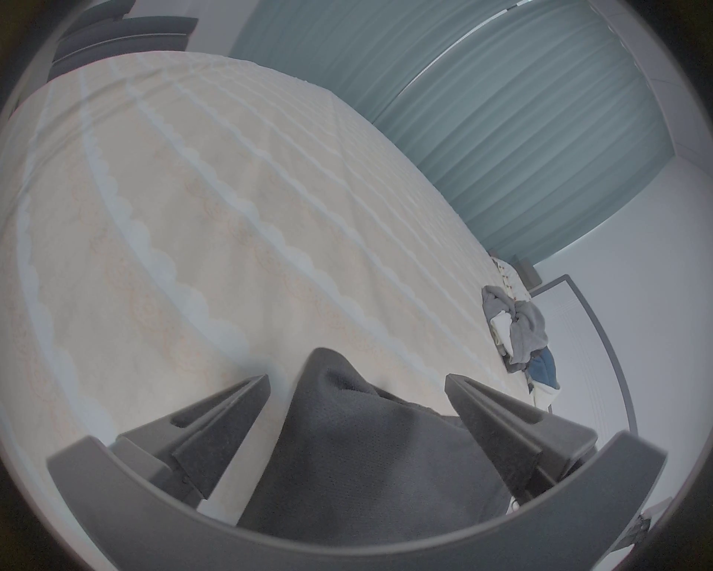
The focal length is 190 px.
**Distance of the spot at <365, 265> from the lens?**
About 19.2 centimeters.

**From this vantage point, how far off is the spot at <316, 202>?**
About 19.2 centimeters.

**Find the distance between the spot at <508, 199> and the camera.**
About 110.2 centimeters.

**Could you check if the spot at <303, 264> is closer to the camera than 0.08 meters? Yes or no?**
No.

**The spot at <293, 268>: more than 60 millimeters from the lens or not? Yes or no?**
Yes.

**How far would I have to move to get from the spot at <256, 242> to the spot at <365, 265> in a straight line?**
About 10.4 centimeters.

